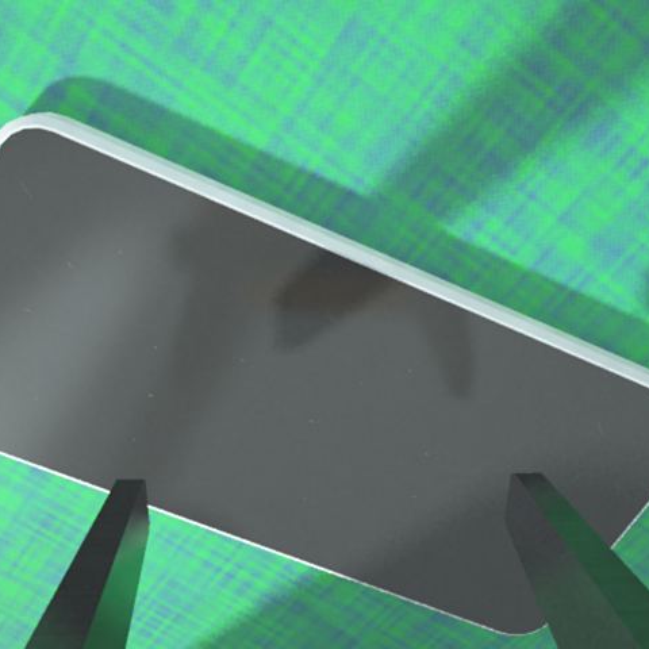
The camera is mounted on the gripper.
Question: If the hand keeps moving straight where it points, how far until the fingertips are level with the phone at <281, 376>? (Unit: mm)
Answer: 24

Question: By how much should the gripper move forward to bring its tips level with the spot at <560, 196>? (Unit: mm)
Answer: 29

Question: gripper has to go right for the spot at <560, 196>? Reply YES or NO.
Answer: YES

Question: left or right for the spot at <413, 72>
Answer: right

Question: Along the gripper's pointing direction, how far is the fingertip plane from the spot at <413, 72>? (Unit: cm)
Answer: 3.0

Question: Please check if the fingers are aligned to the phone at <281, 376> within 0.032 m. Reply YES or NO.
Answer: YES

